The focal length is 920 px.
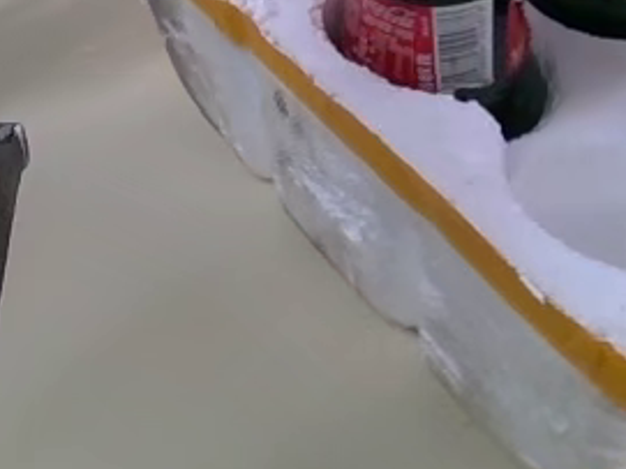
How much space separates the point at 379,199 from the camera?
0.264 metres

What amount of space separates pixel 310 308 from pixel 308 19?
4.03 inches

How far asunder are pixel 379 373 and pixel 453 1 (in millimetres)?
124

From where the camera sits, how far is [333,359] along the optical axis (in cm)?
30.6

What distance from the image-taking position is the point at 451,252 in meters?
0.242

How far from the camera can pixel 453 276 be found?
0.811 ft

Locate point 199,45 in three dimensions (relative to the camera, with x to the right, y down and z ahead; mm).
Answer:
(-39, -66, 312)

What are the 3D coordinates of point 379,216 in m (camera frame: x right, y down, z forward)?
(0.019, -0.006, 0.271)

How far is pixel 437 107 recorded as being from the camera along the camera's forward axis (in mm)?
243

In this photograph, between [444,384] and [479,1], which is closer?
[479,1]

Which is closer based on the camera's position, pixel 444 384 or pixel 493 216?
pixel 493 216

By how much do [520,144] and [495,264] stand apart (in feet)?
0.182

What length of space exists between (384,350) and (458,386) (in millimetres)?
31

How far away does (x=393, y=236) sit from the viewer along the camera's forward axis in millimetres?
270

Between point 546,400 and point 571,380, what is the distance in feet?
0.069

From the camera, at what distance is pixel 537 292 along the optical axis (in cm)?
20.7

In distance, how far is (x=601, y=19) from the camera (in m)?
0.288

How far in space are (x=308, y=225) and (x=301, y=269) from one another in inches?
0.71

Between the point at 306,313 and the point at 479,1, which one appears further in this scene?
the point at 306,313

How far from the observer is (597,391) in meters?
0.213

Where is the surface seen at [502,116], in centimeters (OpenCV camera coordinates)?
(5.4, -3.4, 26.8)
